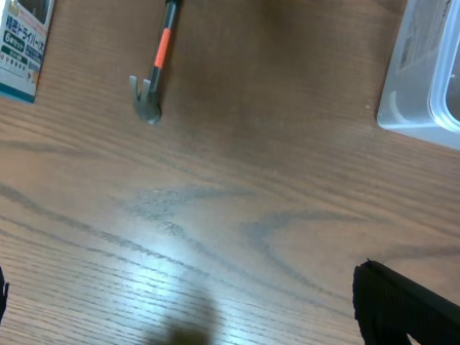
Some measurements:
(1) Along the approach direction, how far must the gripper still advance to reach the box at pixel (14, 2)?
Solution: I'd say 202 millimeters.
(2) which way to nudge the arm for the orange-red label at pixel (167, 31), left or right
Solution: The answer is left.
(3) How far must the jaws travel forward to reach the level of the orange-red label at pixel (167, 31)?
Solution: 229 millimeters.
(4) Tell me the sideways offset of the box at pixel (14, 2) relative to the end effector.
Solution: Looks like 130 millimeters left.
